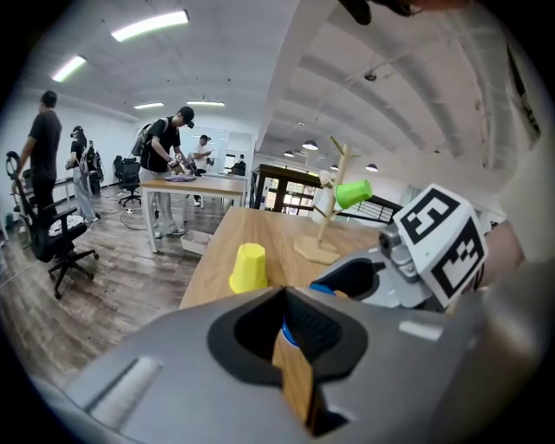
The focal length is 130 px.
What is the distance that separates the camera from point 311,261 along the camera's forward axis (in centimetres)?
36.3

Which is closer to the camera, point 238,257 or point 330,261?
point 238,257

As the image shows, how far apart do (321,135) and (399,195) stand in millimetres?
4601

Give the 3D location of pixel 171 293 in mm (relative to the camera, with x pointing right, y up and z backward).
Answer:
(-905, -584, -801)

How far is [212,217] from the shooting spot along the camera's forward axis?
7.884 feet

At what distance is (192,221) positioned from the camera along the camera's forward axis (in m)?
2.033

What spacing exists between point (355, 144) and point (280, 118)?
3.591 meters

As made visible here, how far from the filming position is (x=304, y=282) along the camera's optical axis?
0.278m

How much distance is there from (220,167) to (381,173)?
710.1 centimetres

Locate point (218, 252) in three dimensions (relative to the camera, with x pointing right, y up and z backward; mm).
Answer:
(-161, -78, -311)

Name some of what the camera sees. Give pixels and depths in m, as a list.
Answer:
- green cup (353, 193): 0.298 m

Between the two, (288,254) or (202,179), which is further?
(202,179)

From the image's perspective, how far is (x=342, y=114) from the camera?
3.579 metres

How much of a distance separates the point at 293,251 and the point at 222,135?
5480 millimetres

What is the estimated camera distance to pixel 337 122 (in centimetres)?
405.1

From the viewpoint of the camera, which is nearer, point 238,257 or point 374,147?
point 238,257

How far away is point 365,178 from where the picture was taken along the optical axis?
571.3cm

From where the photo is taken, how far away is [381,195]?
5.323m
